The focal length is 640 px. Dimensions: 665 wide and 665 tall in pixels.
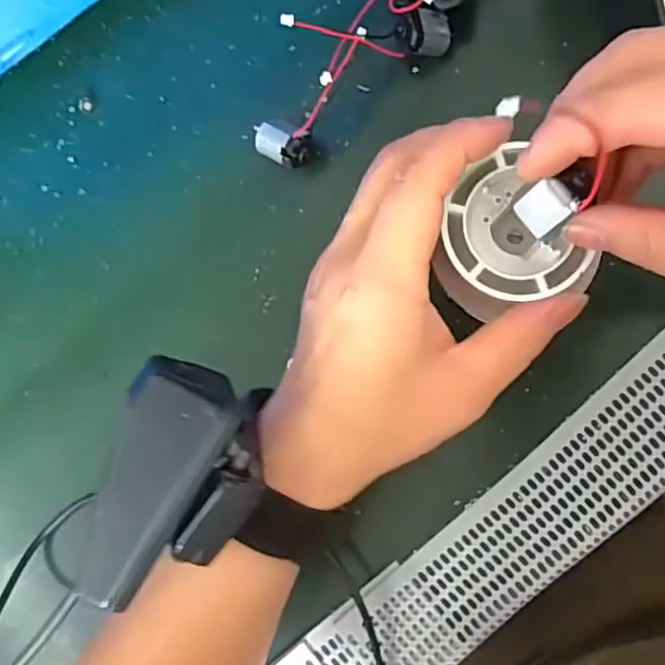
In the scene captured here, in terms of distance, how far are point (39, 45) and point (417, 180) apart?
24.0cm

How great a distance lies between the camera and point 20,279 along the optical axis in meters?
0.357

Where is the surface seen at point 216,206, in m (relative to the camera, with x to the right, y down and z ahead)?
(-0.054, -0.063, 0.327)

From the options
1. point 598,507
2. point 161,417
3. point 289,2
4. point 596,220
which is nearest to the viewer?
point 596,220

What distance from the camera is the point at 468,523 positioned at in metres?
0.295

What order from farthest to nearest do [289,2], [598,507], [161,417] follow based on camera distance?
[289,2], [598,507], [161,417]

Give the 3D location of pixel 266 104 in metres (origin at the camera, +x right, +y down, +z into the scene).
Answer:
(-0.030, -0.112, 0.319)

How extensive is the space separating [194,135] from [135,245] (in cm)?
6.2

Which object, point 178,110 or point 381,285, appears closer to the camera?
point 381,285

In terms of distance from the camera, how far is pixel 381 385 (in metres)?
0.196

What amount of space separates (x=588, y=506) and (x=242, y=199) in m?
0.221

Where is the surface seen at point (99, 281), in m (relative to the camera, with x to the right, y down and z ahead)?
(-0.113, -0.026, 0.347)

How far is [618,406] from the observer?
0.274 meters

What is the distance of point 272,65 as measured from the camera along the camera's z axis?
318 mm

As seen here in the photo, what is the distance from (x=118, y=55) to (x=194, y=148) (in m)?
0.062

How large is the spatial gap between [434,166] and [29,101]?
0.249 m

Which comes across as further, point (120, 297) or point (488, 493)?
point (120, 297)

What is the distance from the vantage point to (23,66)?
341 mm

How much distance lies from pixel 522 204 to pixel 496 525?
0.166m

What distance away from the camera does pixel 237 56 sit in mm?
324

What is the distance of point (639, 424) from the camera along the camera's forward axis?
0.891ft

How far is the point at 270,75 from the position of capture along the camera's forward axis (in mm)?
318
